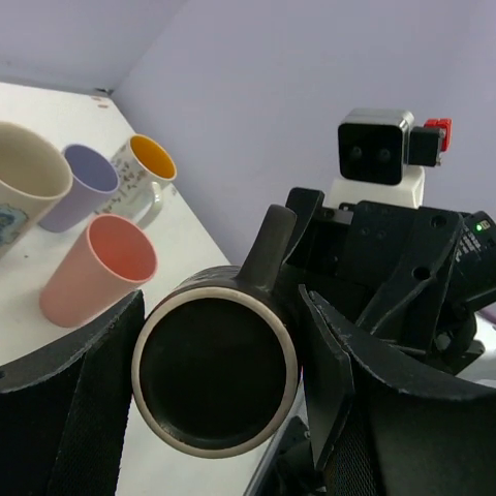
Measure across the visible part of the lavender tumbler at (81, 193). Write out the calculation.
Actual size: about 10.2 cm
Opposite edges: (71, 226), (96, 152)
Size in the image = sqrt((96 - 71)^2 + (226 - 152)^2) = 78 px
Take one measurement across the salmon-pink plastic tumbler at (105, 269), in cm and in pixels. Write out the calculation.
Actual size: about 14.3 cm
Opposite edges: (64, 327), (137, 226)
Size in the image = sqrt((137 - 64)^2 + (327 - 226)^2) = 125 px
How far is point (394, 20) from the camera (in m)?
0.671
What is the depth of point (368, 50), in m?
0.696
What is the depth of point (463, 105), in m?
0.660
